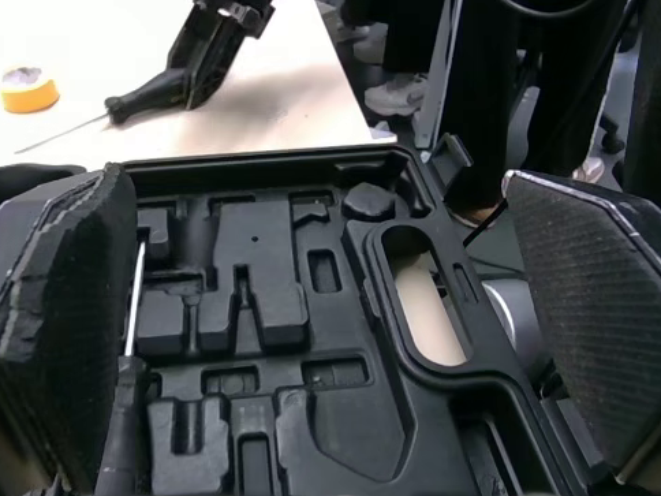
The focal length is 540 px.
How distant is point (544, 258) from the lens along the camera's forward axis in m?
0.09

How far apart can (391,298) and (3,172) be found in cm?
22.9

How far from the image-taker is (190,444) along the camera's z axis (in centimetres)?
19.7

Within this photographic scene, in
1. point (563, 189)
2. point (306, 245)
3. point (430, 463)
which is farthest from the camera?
point (306, 245)

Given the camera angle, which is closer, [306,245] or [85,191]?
[85,191]

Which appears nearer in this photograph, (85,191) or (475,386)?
(85,191)

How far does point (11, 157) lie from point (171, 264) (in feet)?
0.59

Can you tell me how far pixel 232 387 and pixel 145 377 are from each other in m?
0.04

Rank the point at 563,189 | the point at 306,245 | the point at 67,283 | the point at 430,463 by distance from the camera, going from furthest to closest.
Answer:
the point at 306,245 → the point at 430,463 → the point at 563,189 → the point at 67,283

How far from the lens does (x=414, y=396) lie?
0.21 m

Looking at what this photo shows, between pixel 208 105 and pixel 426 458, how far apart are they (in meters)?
0.30

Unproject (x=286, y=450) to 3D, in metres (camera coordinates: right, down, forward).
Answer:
(-0.016, 0.073, 0.196)

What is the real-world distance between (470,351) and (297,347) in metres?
0.07

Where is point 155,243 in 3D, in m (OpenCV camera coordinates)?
(-0.088, -0.002, 0.261)

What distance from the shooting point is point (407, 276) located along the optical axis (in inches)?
11.21

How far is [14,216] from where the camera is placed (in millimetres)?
65

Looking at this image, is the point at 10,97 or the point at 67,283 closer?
the point at 67,283

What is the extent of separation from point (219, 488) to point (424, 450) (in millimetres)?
74

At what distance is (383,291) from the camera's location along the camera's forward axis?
244mm

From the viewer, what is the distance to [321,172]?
311mm

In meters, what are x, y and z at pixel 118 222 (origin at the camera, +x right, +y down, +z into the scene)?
(-0.033, -0.004, 0.081)

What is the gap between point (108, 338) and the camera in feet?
0.25

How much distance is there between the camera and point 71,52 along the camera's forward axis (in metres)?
0.46
